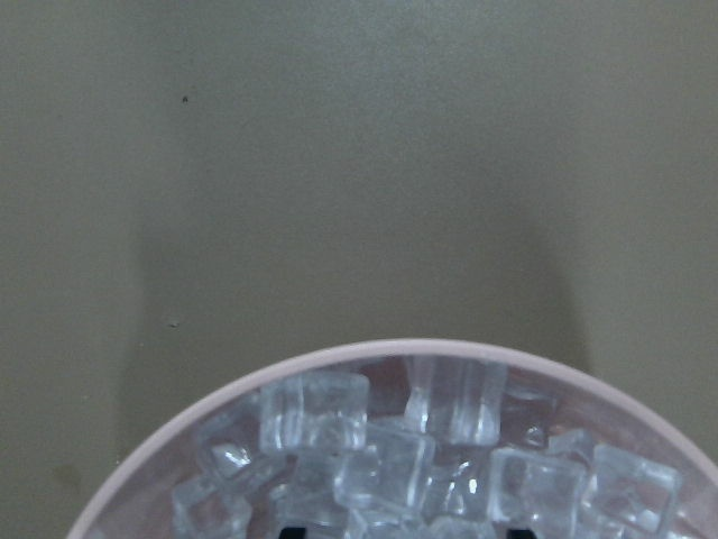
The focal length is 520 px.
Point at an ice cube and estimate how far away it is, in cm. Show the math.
Pixel: (454, 399)
Opposite edges: (409, 396), (500, 404)
Size in the image = sqrt((500 - 409)^2 + (404 - 396)^2) = 91 px
Actual size ≈ 2.7 cm
Depth = focal length * actual size / size in the image = 520 * 2.7 / 91 = 15.4 cm
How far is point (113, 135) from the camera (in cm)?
22.1
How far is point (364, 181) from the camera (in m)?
0.220
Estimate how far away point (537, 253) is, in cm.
22.1
